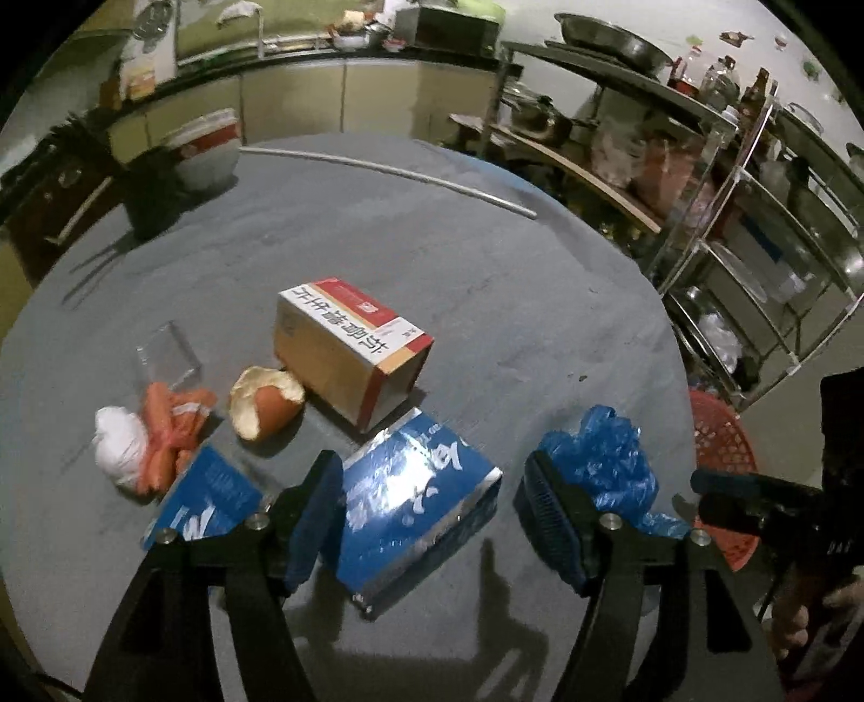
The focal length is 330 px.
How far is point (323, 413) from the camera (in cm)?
19.5
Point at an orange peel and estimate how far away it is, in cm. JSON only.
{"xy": [265, 403], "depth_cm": 15.9}
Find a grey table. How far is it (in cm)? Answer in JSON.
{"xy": [486, 270], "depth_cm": 29.7}
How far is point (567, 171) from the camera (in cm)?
64.5
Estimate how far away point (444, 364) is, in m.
0.228
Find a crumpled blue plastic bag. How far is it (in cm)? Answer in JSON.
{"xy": [605, 459], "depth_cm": 13.7}
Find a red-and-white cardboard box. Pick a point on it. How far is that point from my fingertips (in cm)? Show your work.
Where the fingertips would meet: at (430, 456), depth ≈ 13.1 cm
Red-and-white cardboard box: at (351, 351), depth ≈ 15.6 cm
Forward = object depth − fingertip depth = 15.6 − 13.1 = 2.5 cm
Right of the fingertips ≈ -3.8 cm
Down from the fingertips ≈ -4.4 cm
Straight-line distance = √(forward² + right² + down²) = √(2.5² + (-3.8)² + (-4.4)²) = 6.3 cm
